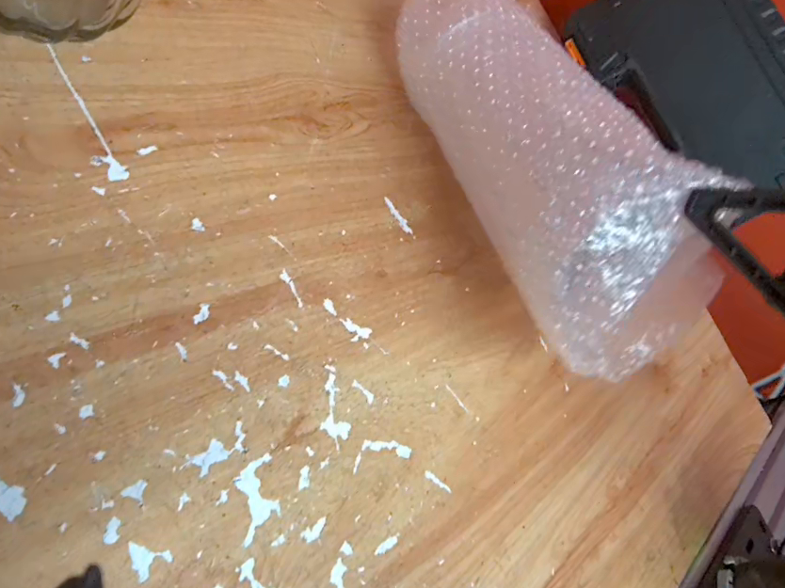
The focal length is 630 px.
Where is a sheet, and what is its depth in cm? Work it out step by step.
Position in the image: (537, 163)
Endpoints: (396, 57), (701, 312)
Span in the image = √((701 − 396)² + (312 − 57)²) = 398 px
Real span ≈ 24.8 cm
Distance = focal length × real span / span in the image = 630 × 24.8 / 398 = 39.3 cm
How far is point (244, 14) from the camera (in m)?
0.40
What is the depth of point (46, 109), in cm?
28.9
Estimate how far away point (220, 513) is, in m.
0.26
